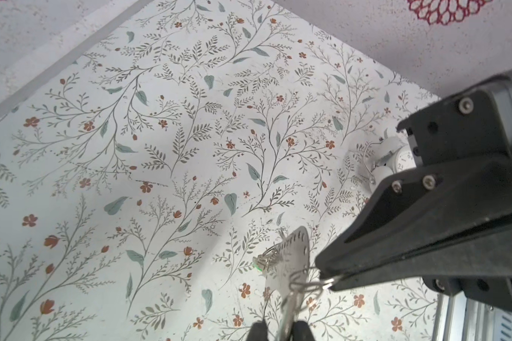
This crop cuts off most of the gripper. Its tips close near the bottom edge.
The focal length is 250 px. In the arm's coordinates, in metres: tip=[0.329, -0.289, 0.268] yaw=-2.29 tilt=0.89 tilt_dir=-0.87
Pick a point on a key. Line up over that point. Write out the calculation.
Key: at (286, 313)
Going straight down, the gripper lands at: (277, 336)
Gap right in the picture ≈ 0.002 m
Gap up in the picture ≈ 0.007 m
Picture right, in the arm's axes = (cos(yaw), sin(yaw)) = (cos(-2.29), sin(-2.29)) = (-0.659, -0.752)
Picture up, in the arm's axes = (-sin(yaw), cos(yaw)) = (0.752, -0.659)
Move = gap right * picture right + gap up * picture up = 0.002 * (-0.659, -0.752) + 0.007 * (0.752, -0.659) = (0.004, -0.006) m
Goal = tip + move = (0.329, -0.289) + (0.004, -0.006) = (0.333, -0.295) m
Distance to move = sqrt(0.004^2 + (-0.006)^2) = 0.007 m
Lined up to begin with (within 0.02 m)? 0.007 < 0.02, so yes
